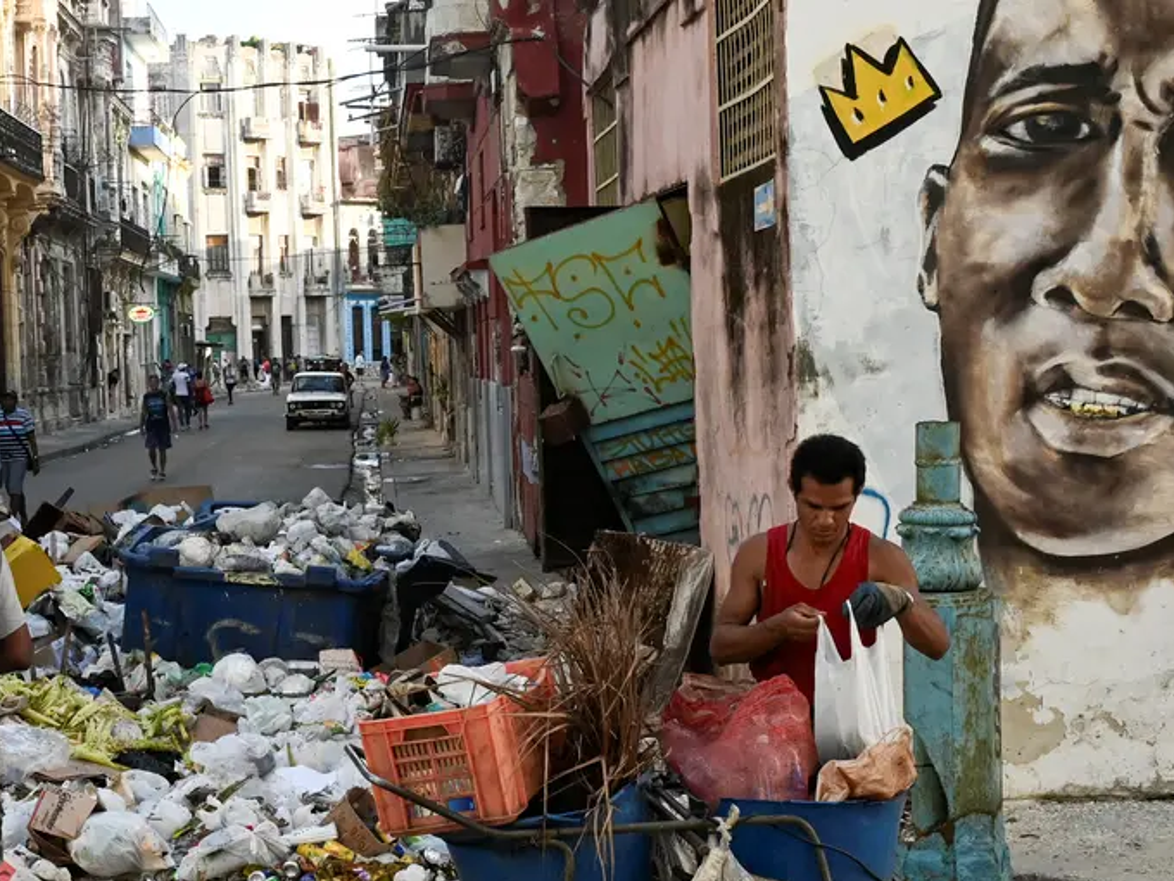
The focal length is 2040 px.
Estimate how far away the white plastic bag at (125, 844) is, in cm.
700.0
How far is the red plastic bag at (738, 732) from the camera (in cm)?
434.4
